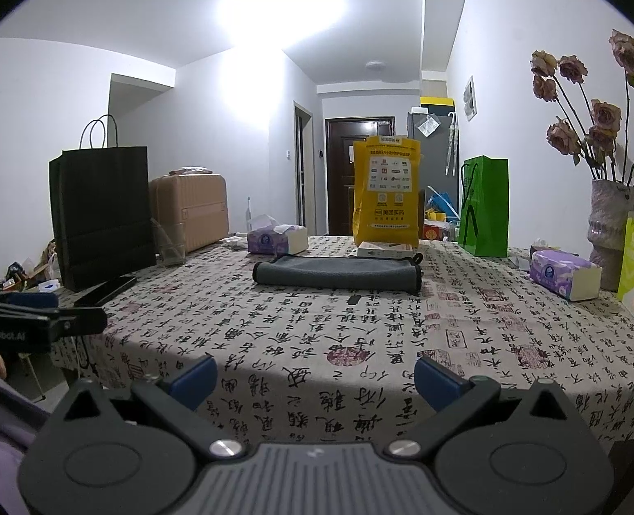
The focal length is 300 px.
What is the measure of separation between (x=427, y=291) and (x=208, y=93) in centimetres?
359.0

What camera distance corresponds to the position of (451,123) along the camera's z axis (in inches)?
113.09

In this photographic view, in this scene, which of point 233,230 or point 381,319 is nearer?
point 381,319

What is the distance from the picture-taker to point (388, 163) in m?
0.746

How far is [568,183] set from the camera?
0.766 meters

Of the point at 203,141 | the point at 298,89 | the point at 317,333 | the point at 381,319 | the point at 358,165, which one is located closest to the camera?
the point at 317,333

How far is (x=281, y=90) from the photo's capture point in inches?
127.18

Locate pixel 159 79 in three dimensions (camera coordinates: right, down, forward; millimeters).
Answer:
(-1898, -2233, 2895)

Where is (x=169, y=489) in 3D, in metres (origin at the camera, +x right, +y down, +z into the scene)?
(-0.026, 0.039, 0.036)

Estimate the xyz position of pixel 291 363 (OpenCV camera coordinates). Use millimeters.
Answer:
(-26, 104, 284)

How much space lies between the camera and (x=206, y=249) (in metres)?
0.892

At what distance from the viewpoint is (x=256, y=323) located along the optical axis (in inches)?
14.94

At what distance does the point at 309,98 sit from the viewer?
4.197m

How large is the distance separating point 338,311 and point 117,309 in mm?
369

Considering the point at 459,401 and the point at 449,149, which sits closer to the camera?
the point at 459,401

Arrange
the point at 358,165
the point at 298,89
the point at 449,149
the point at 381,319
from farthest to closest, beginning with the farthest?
the point at 298,89
the point at 449,149
the point at 358,165
the point at 381,319

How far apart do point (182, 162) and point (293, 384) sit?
3658mm

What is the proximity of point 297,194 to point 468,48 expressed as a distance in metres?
2.752

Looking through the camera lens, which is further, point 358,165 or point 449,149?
point 449,149

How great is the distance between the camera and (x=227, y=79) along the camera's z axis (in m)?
2.983

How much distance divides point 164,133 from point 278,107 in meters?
1.475

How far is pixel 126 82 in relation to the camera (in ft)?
8.375

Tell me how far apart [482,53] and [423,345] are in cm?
217.7
